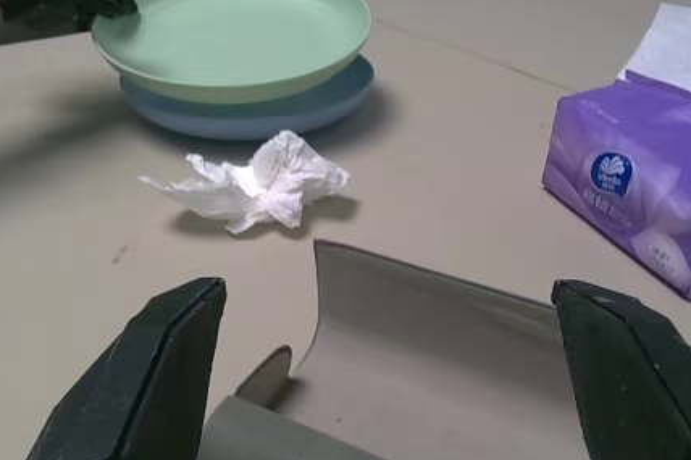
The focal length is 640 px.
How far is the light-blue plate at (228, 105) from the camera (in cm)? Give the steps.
Actual span ~ 15.6 cm
Opposite edges: (138, 113), (368, 93)
Span in the image = sqrt((368 - 138)**2 + (113 - 93)**2) = 231 px
Depth = focal length * actual span / span in the image = 640 * 15.6 / 231 = 43.2 cm
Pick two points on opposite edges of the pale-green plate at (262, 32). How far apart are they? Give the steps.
Actual span ~ 18.7 cm
Opposite edges: (92, 32), (367, 32)
Span in the image = 367 - 92 = 275 px
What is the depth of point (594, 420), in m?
0.104
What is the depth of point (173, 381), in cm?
9.7
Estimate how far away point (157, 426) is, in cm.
8.9
